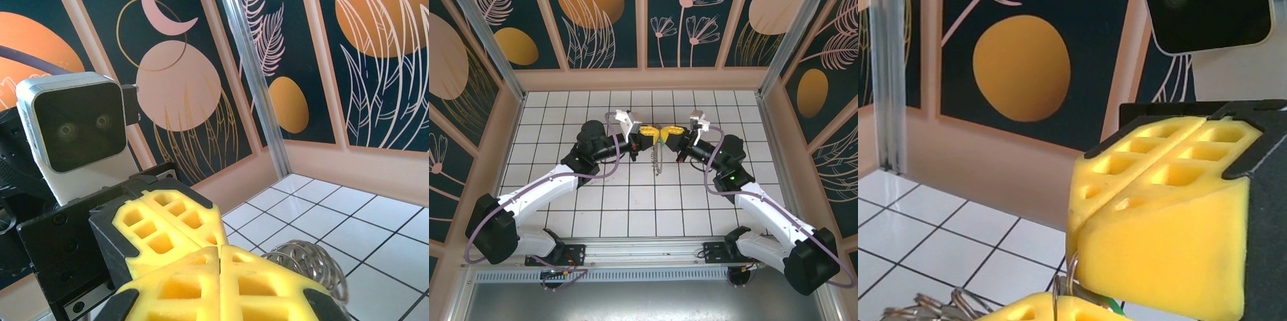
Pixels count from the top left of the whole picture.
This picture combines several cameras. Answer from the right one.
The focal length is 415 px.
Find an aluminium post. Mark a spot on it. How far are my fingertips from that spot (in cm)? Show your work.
Where the fingertips would meet: at (1053, 316), depth ~ 9.4 cm
Aluminium post: at (886, 38), depth ~ 73.1 cm
Forward = object depth - fingertip depth = 73.1 - 9.4 = 63.7 cm
Right of the fingertips ~ -28.7 cm
Down from the fingertips ~ -26.0 cm
Total distance = sqrt(forward**2 + right**2 + down**2) = sqrt(63.7**2 + (-28.7)**2 + (-26.0)**2) = 74.5 cm
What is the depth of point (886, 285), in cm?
52.6
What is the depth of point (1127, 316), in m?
0.535
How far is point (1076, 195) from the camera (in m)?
0.104
